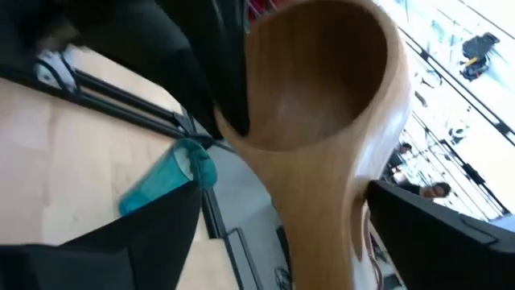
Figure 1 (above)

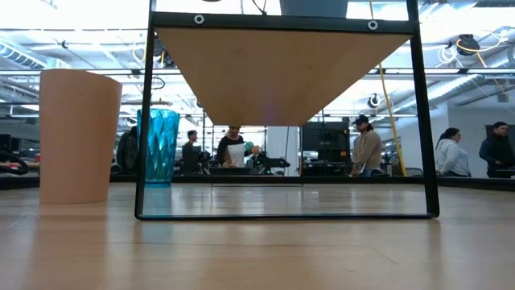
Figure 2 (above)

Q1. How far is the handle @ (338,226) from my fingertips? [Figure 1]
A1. 2.7 cm.

